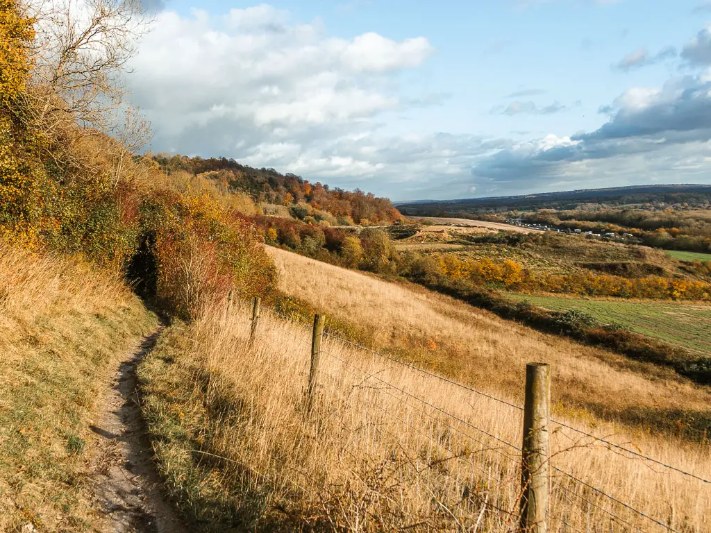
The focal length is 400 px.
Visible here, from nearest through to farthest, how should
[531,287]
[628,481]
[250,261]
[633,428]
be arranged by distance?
1. [628,481]
2. [633,428]
3. [250,261]
4. [531,287]

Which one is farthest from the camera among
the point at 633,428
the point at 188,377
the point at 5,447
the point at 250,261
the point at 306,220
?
the point at 306,220

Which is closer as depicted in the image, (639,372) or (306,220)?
(639,372)

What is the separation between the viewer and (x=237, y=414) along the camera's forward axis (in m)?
5.47

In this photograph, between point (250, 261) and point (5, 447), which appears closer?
point (5, 447)

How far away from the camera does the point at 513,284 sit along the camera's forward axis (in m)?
50.0

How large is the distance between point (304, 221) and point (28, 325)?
64951 millimetres

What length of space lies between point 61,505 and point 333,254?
4823 centimetres

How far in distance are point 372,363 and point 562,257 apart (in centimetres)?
6476

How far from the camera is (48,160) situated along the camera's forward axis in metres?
13.9

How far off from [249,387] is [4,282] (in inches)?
198

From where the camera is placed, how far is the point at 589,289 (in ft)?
160

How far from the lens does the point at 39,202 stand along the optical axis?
41.0 feet

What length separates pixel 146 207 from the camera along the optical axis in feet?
66.7

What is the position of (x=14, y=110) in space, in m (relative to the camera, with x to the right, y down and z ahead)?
(-9.97, -4.58, 11.59)

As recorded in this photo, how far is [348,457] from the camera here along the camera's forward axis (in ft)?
13.6

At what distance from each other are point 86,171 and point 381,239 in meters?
41.2

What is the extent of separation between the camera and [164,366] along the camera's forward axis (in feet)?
25.1

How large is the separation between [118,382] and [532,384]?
7237mm

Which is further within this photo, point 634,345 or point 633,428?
point 634,345

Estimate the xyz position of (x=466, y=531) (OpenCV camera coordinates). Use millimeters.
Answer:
(870, 2067, 3092)

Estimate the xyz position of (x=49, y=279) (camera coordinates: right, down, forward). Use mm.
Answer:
(-6779, 285, 8781)

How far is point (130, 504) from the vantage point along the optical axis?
4066 millimetres
